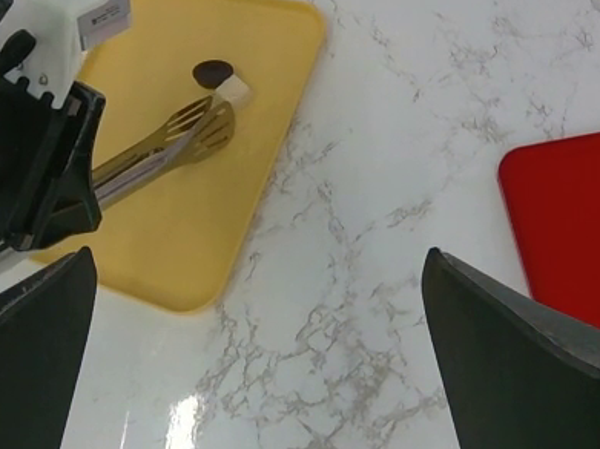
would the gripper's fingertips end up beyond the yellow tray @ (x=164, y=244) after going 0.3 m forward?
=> yes
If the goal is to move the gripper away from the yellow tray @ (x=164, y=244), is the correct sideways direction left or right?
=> right
